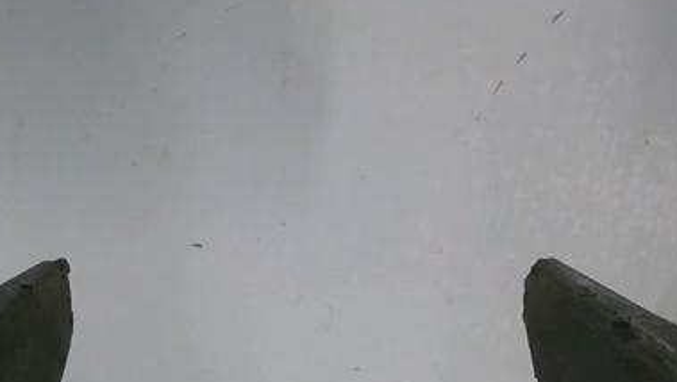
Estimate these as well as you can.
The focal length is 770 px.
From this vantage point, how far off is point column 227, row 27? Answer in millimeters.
229 mm or so.
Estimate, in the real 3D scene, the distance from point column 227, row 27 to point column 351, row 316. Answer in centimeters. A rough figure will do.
10 cm
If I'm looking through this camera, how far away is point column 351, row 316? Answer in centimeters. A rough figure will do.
Its depth is about 26 cm.
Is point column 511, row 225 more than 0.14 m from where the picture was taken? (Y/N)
Y
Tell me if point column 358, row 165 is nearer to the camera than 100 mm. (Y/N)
N
